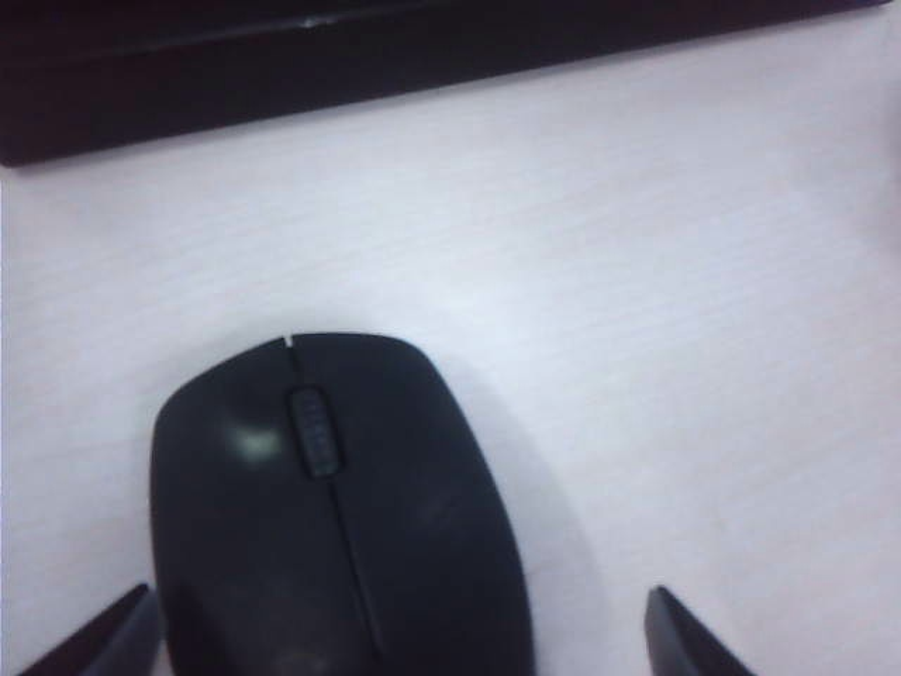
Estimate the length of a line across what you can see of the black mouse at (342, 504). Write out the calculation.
Physical size ~ 6.3 cm
Edges: (151, 504), (503, 504)
Apparent size = 503 - 151 = 352 px
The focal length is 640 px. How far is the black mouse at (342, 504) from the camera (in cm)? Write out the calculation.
Distance from the camera = focal length * physical size / apparent size = 640 * 6.3 / 352 = 11.5 cm
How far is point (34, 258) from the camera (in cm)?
14.2
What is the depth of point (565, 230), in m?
0.18
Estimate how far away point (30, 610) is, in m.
0.12
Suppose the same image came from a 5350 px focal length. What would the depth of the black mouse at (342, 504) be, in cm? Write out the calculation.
Distance from the camera = focal length * physical size / apparent size = 5350 * 6.3 / 352 = 95.8 cm
